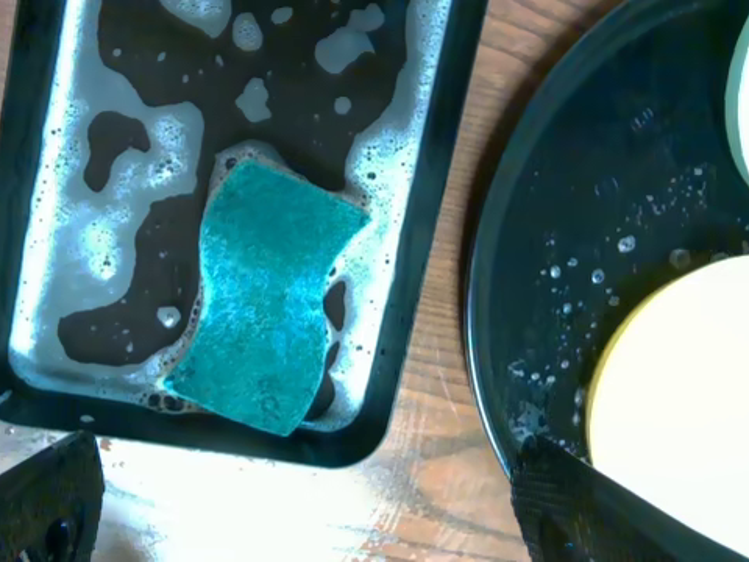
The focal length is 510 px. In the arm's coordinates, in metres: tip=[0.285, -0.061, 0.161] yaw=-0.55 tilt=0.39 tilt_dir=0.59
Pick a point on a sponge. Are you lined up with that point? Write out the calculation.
Sponge: pixel (270, 297)
Where the gripper would land: (256, 323)
Gap right in the image ≈ 0.007 m
Gap up in the image ≈ 0.011 m
Image right, in the arm's axes = (cos(yaw), sin(yaw)) = (cos(-0.55), sin(-0.55)) = (0.853, -0.523)
Image up, in the arm's axes = (-sin(yaw), cos(yaw)) = (0.523, 0.853)
Move = gap right × image right + gap up × image up = 0.007 × (0.853, -0.523) + 0.011 × (0.523, 0.853) = (0.012, 0.006) m
Goal = tip + move = (0.285, -0.061) + (0.012, 0.006) = (0.297, -0.055) m
Length of the move = √(0.012² + 0.006²) = 0.013 m
Lined up (within 0.02 m)? 0.013 < 0.02, so yes
